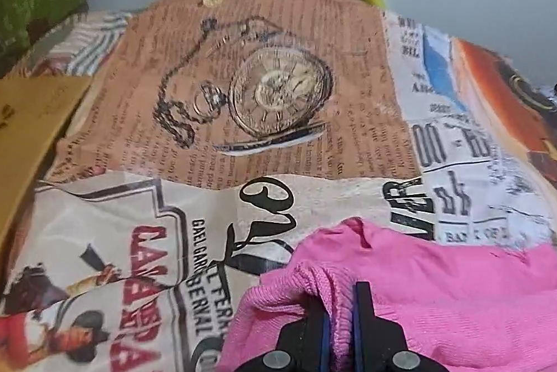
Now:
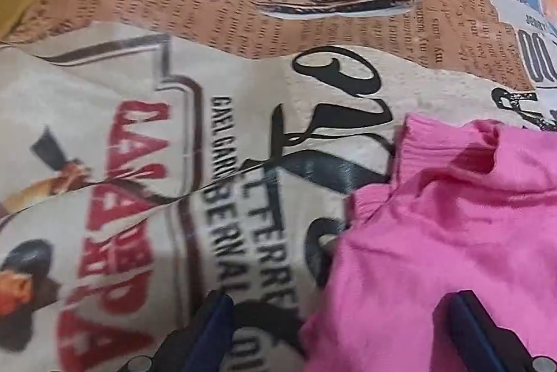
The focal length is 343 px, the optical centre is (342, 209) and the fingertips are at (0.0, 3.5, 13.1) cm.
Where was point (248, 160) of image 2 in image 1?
[213, 260]
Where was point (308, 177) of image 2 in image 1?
[240, 269]
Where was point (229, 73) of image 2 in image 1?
[202, 203]
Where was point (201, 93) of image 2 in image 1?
[185, 218]
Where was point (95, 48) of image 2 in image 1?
[112, 189]
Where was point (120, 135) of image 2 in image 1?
[137, 248]
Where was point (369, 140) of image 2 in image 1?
[276, 244]
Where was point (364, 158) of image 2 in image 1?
[273, 256]
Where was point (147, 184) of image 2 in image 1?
[156, 278]
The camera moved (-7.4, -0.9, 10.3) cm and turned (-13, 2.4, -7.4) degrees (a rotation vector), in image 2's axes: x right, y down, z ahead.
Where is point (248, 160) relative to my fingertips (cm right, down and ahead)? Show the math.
Match in image 1: (213, 260)
Lens distortion: too large to triangulate
Depth: about 17.2 cm
Right of the camera = (x - centre x) * depth / focal length = (248 - 342) * 17.2 / 343 = -4.7 cm
Down from the camera = (y - centre y) * depth / focal length = (160 - 209) * 17.2 / 343 = -2.5 cm
From the fingertips = (right, down, depth) - fingertips = (-4.7, -2.5, 17.2) - (0.0, 3.5, 13.1) = (-4.7, -6.0, 4.1) cm
Would closing now pinch that exact spot? no
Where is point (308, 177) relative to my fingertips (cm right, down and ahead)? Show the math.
Match in image 1: (240, 269)
Lens distortion: small
With the camera's turn undone = (240, 269) rotated by (13, -2.4, 7.4) degrees = (223, 176)
Shift in x = 223 - 308 = -85 px
Pixels from centre = 223 - 342 = -119 px
Depth = (focal length * move right - pixels from centre * move ahead) / shift = (343 * (-7.4) - (-119) * 10.3) / (-85) = (-2538.2 - (-1225.7)) / (-85) = -1312.5 / (-85) = 15.4 cm
Right of the camera = (x - centre x) * depth / focal length = (308 - 342) * 15.4 / 343 = -1.5 cm
Down from the camera = (y - centre y) * depth / focal length = (177 - 209) * 15.4 / 343 = -1.4 cm
From the fingertips = (right, down, depth) - fingertips = (-1.5, -1.4, 15.4) - (0.0, 3.5, 13.1) = (-1.5, -4.9, 2.3) cm
Would closing now pinch that exact spot? no
